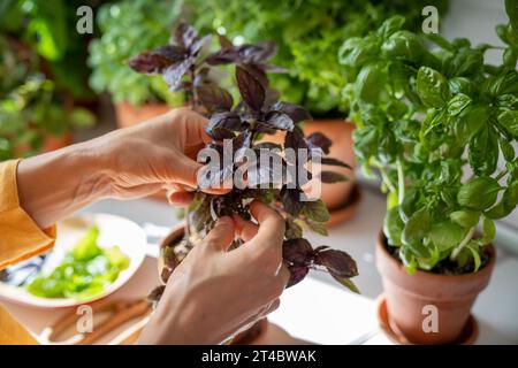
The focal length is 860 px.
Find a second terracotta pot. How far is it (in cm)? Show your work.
Pixel: (428, 298)
Edges: (383, 289), (471, 306)
Size in pixels = sqrt((471 - 383)^2 + (306 - 289)^2) = 90 px
Actual size ≈ 10.6 cm
Depth = focal length * actual size / size in pixels = 860 * 10.6 / 90 = 101.3 cm
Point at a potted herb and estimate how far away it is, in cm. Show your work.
Pixel: (242, 145)
Edges: (184, 23), (304, 276)
Size in pixels = sqrt((304 - 184)^2 + (276 - 23)^2) = 280 px
Actual size ≈ 31.0 cm
Depth = focal length * actual size / size in pixels = 860 * 31.0 / 280 = 95.2 cm
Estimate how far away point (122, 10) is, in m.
1.39
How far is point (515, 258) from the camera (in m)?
1.23
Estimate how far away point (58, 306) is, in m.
1.08
